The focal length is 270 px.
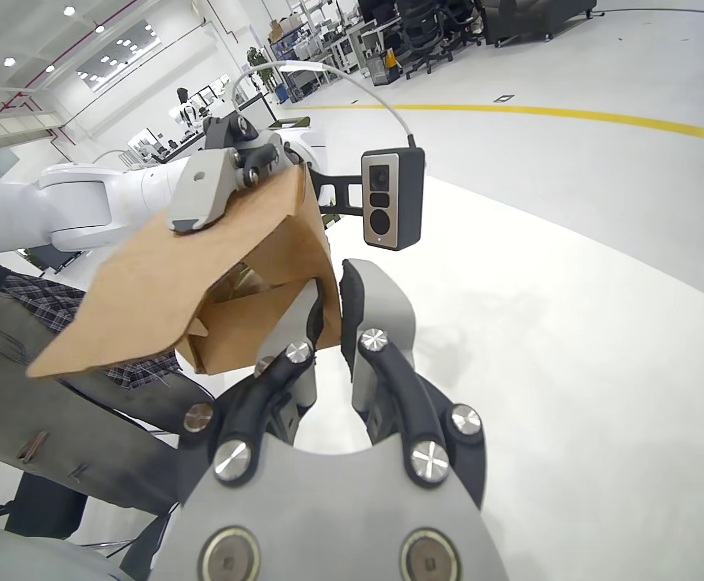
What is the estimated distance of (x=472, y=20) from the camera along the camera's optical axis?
317.7 centimetres

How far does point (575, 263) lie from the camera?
31.9 cm

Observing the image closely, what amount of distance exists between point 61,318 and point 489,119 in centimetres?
261.8

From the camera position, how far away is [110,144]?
190.68 inches

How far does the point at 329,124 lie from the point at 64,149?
16.642ft

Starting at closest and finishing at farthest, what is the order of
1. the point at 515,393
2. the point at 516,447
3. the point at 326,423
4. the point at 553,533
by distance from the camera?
the point at 553,533 → the point at 516,447 → the point at 515,393 → the point at 326,423

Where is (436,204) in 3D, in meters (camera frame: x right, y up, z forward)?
(0.191, 0.147, 0.527)

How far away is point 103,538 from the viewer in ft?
3.371

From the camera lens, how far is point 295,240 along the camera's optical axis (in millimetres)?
112

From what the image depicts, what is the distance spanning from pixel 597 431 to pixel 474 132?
225.1cm

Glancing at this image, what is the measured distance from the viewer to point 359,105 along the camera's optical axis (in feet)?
12.592

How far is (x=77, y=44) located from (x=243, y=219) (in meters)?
7.538

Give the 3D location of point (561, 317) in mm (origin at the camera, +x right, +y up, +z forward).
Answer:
(255, -47, 289)

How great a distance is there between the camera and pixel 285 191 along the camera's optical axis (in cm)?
11.9

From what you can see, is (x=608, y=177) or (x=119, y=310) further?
(x=608, y=177)

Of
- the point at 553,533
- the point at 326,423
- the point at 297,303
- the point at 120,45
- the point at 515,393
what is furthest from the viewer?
the point at 120,45

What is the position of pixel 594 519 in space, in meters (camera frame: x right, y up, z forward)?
(0.204, -0.195, 0.177)

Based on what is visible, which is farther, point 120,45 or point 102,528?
point 120,45

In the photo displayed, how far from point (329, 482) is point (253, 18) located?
6745mm

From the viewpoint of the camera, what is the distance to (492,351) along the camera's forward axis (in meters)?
0.304

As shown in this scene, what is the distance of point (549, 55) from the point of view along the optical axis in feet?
7.302

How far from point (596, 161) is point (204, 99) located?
5617 mm

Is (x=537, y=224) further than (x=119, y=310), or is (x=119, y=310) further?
(x=537, y=224)
